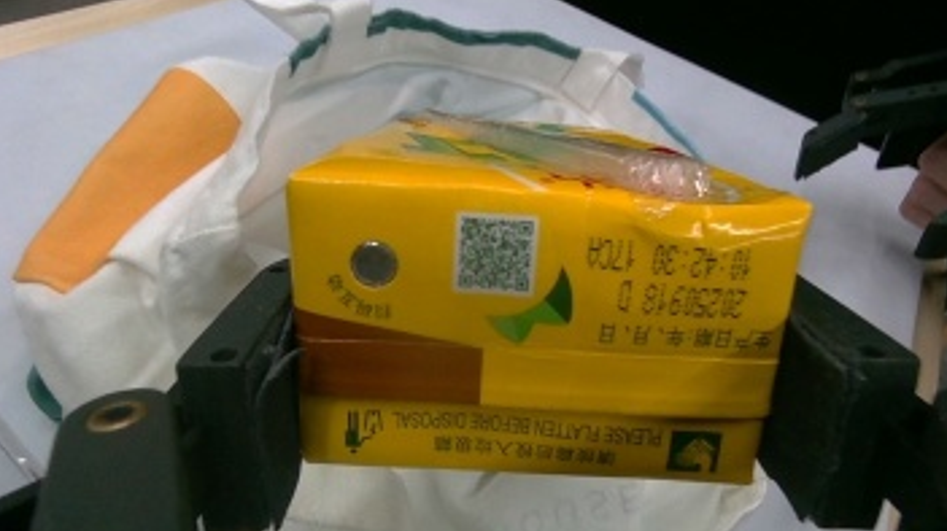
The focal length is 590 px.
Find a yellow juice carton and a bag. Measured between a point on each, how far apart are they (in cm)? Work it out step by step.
Yellow juice carton: at (543, 270), depth ~ 7.4 cm
Bag: at (160, 233), depth ~ 19.3 cm
Gap in the image plane ~ 11.1 cm
Depth gap = 19.3 - 7.4 = 11.9 cm
Total distance = sqrt(gap in the image plane**2 + depth gap**2) = sqrt(11.1**2 + 11.9**2) = 16.3 cm
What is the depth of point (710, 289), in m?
0.074
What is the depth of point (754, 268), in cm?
7.3
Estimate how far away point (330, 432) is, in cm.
8.2
